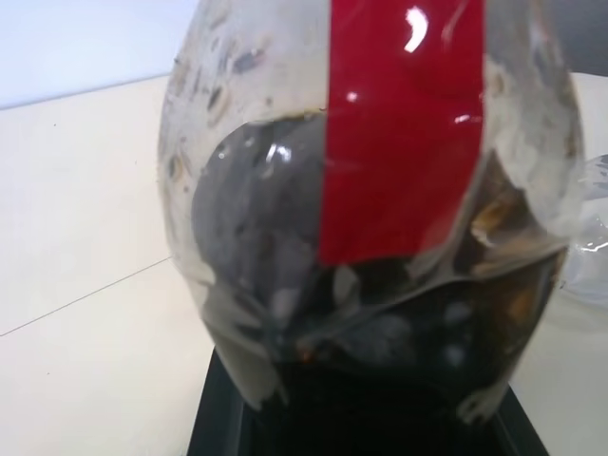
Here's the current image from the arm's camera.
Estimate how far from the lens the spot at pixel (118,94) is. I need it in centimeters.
~50.3 cm
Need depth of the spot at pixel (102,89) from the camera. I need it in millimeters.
~518 mm
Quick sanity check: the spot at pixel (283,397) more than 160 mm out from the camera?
No
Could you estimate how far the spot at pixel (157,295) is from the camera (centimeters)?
~21.5 cm
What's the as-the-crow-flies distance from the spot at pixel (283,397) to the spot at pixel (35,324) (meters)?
~0.192 m
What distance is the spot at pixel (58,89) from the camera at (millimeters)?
~487 mm
